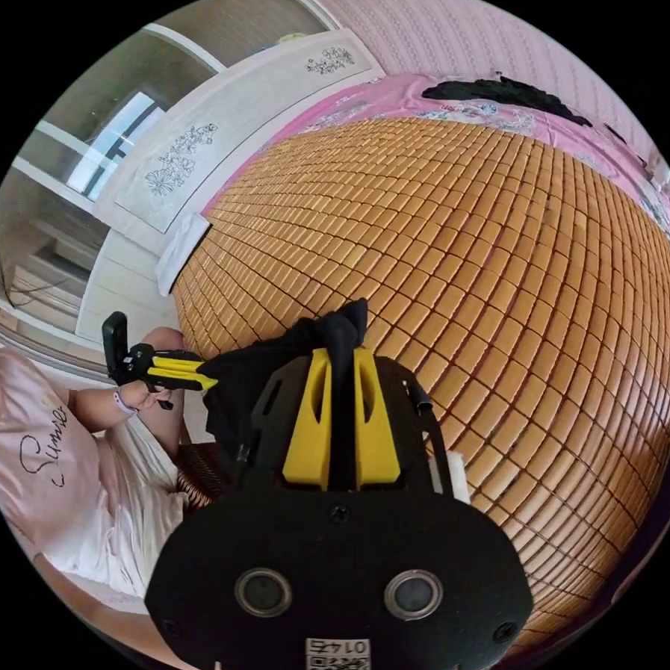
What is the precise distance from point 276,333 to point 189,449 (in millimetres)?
537

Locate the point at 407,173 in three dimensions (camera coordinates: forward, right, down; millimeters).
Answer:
(331, 140, -319)

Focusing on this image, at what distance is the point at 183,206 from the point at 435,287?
1251 millimetres

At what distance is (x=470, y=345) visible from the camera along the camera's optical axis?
204 millimetres

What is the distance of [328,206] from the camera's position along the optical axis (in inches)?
15.31

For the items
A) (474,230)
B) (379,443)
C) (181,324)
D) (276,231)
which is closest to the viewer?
(379,443)

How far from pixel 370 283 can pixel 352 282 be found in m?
0.028

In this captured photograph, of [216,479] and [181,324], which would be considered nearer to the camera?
[216,479]

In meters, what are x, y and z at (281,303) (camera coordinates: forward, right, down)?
(0.351, -0.092, -0.054)

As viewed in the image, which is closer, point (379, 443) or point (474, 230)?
point (379, 443)

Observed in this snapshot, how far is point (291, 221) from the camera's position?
0.429 m

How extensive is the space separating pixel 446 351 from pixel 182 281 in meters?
0.875

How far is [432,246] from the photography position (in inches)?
10.48

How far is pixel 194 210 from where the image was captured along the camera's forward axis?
2.851ft

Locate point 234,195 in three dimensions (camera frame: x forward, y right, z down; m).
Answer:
(0.743, -0.435, -0.612)

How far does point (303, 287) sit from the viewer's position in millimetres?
339

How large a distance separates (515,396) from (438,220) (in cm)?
26.4

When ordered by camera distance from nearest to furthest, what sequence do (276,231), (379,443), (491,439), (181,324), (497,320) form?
(379,443), (491,439), (497,320), (276,231), (181,324)

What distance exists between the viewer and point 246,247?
47.9 cm

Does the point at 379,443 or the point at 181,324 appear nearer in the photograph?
the point at 379,443

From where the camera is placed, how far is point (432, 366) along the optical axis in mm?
215

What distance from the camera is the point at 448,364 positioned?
0.684ft

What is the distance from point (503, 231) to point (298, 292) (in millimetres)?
330
